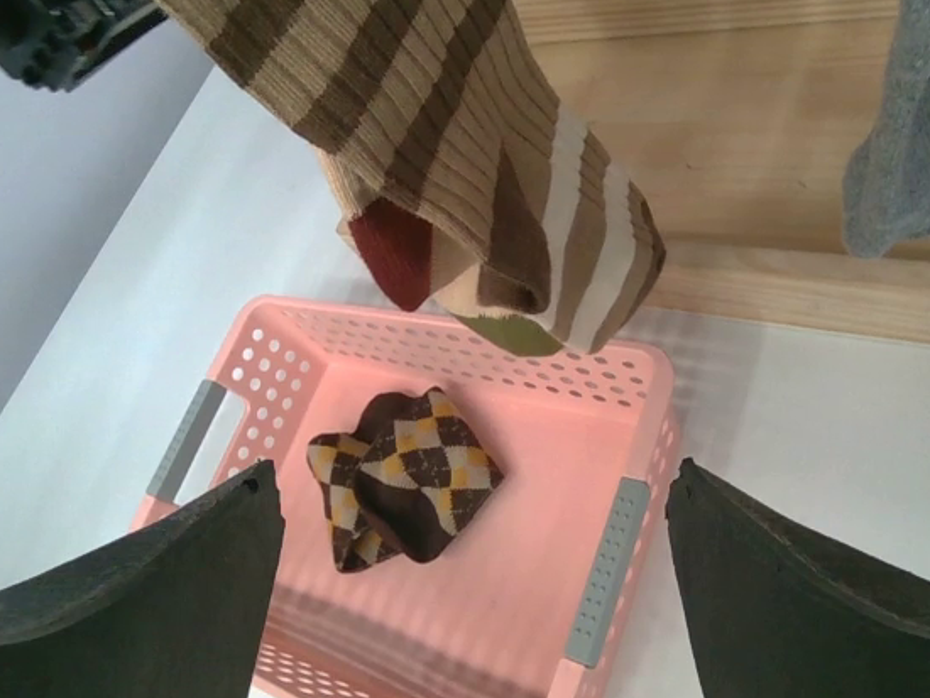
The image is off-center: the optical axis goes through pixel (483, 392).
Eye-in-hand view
**Work out the vector from the gripper's fingertips to the brown striped sock, giving x, y, z in mm along the camera axes x right, y down, z forward.**
(-20, -92, 20)

